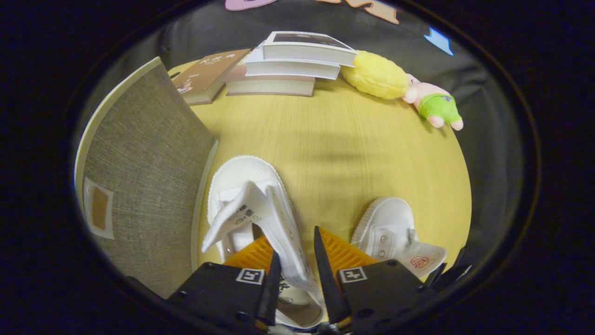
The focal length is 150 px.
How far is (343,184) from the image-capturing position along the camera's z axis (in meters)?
0.198

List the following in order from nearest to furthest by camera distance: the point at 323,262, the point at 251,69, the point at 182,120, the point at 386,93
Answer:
the point at 323,262, the point at 182,120, the point at 251,69, the point at 386,93

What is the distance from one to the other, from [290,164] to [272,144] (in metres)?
0.042

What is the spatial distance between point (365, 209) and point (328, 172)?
78 millimetres

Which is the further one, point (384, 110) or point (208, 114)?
point (384, 110)

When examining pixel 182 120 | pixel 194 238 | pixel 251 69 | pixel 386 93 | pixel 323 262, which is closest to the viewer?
pixel 323 262

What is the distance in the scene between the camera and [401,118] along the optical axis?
0.874 ft

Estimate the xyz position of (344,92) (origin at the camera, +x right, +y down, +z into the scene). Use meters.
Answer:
(0.091, -0.194, 0.267)

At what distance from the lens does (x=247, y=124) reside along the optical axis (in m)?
0.213

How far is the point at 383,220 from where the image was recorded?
14.0cm

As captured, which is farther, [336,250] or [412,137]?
[412,137]

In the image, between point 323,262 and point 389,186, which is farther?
point 389,186

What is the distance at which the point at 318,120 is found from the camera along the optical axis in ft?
0.755

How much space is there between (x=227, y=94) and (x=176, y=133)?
0.179 m

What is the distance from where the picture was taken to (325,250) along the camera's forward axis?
103 mm

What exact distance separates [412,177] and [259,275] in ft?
0.905

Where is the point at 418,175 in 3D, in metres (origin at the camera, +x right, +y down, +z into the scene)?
(0.218, 0.005, 0.221)

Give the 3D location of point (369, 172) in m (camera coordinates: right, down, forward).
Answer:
(0.101, -0.002, 0.209)

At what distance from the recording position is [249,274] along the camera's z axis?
0.061m

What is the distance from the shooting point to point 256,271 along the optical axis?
66 mm

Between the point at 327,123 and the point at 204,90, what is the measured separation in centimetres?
22.9

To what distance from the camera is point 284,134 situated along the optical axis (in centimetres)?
21.3

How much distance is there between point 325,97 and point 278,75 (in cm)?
10.0
